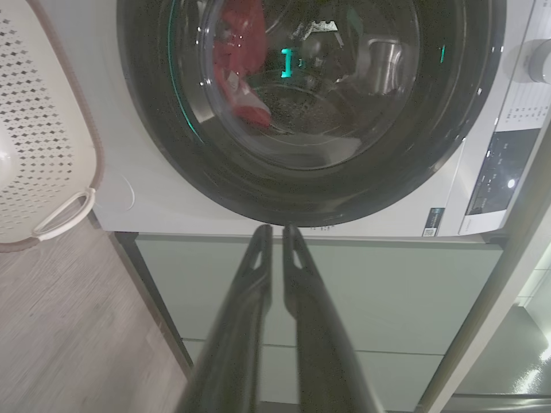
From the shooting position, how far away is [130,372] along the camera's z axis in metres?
0.790

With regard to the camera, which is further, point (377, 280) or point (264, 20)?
point (377, 280)

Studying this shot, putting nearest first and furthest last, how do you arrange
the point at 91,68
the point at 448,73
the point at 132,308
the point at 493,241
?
the point at 448,73
the point at 91,68
the point at 493,241
the point at 132,308

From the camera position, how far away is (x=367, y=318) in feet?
2.443

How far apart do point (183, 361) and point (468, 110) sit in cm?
122.6

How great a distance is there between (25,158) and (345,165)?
0.553 metres

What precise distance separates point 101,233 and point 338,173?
1.961 ft

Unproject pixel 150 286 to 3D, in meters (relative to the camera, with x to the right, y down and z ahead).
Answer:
(-0.358, 0.230, 0.809)

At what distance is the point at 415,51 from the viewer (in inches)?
15.82

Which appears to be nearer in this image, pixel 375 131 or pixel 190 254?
pixel 375 131

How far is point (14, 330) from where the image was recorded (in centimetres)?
48.3

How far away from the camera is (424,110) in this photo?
0.409 m

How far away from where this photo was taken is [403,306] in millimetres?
695

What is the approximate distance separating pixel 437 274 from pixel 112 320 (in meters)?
0.819

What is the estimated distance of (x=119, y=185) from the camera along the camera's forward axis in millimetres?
586

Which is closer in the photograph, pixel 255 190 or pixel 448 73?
pixel 448 73

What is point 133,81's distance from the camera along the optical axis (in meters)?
0.423

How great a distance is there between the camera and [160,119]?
45.0cm

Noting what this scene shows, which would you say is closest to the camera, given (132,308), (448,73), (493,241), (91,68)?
(448,73)

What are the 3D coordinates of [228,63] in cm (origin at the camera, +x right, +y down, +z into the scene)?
(-8.5, -25.7, 51.7)

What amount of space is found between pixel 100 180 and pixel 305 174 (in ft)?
1.144

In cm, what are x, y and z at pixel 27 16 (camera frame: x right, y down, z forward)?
(-33.4, -25.6, 37.7)

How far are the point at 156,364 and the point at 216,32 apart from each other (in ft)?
3.216
